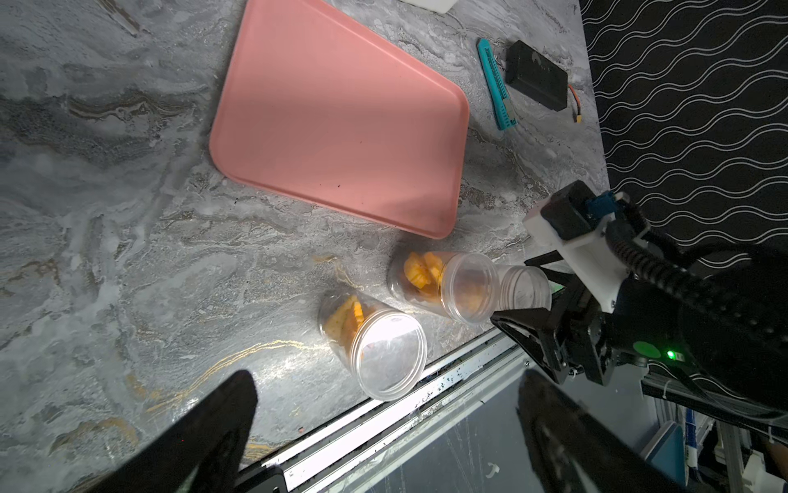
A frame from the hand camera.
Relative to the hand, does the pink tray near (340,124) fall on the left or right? left
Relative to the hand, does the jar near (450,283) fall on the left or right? right
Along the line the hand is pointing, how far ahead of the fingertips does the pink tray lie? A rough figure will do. roughly 284 millimetres
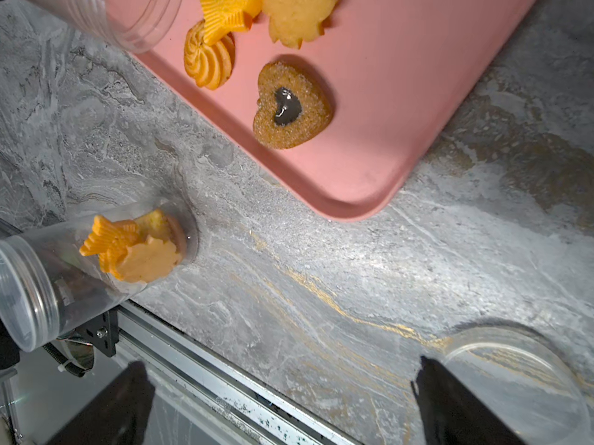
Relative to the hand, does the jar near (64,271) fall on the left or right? left
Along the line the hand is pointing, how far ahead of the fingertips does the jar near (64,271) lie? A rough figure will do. roughly 89 millimetres
